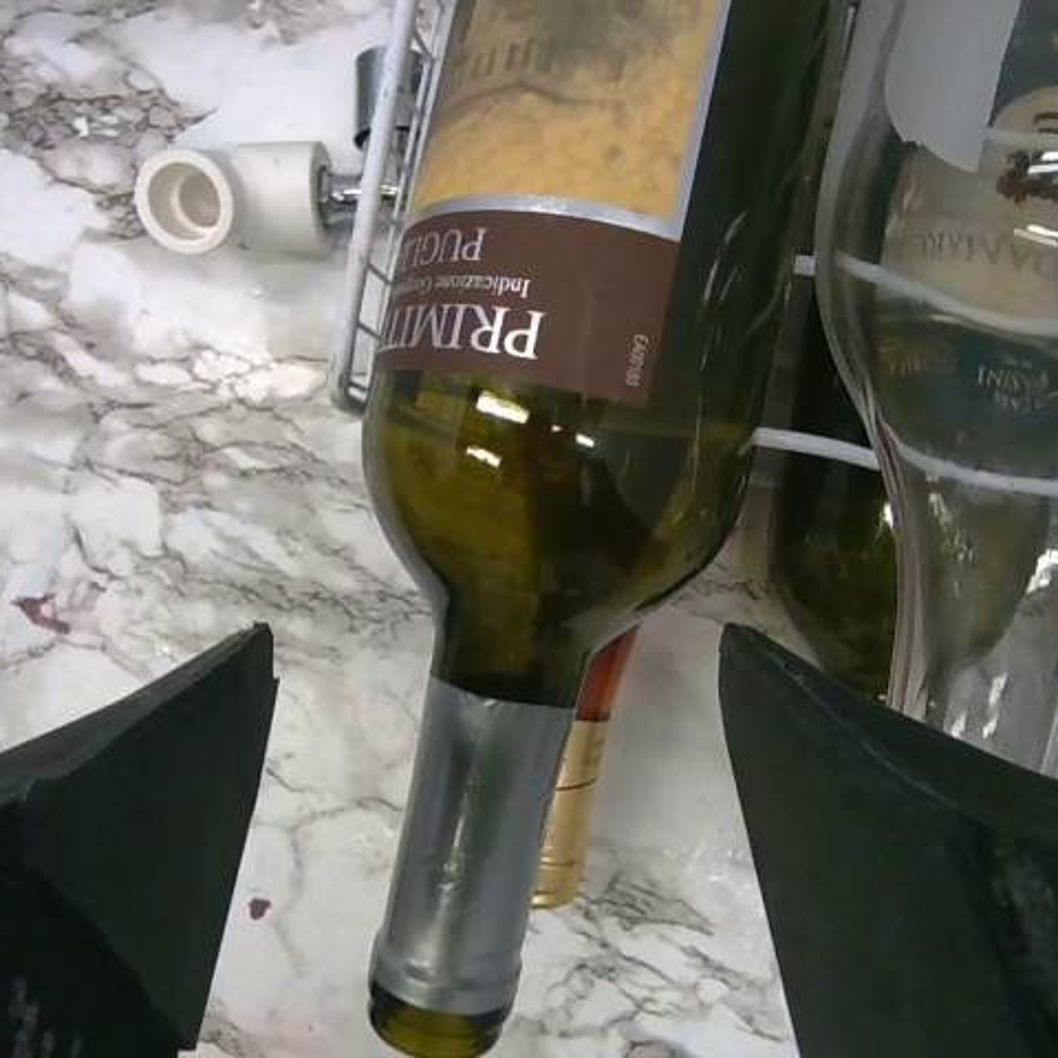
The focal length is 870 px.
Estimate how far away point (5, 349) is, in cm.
35.3
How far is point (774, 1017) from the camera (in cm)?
30.1
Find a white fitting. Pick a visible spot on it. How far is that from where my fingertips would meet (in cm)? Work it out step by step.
Where the fingertips would meet: at (493, 649), depth: about 14.9 cm
White fitting: at (247, 197), depth: about 28.9 cm
Ahead = object depth - fingertip depth = 28.9 - 14.9 = 14.0 cm
Right of the fingertips: about -8.8 cm
Down from the fingertips: about -13.3 cm
Total distance = sqrt(ahead^2 + right^2 + down^2) = sqrt(14.0^2 + (-8.8)^2 + (-13.3)^2) = 21.2 cm
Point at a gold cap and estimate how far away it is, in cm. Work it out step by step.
Pixel: (571, 810)
Opposite edges: (554, 906), (587, 721)
Apparent size = sqrt((587 - 554)^2 + (906 - 721)^2) = 188 px
Real size: about 6.0 cm
Distance = focal length * real size / apparent size = 870 * 6.0 / 188 = 27.8 cm
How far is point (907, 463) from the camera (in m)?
0.15
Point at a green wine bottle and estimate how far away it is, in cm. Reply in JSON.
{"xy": [580, 318], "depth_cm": 13.1}
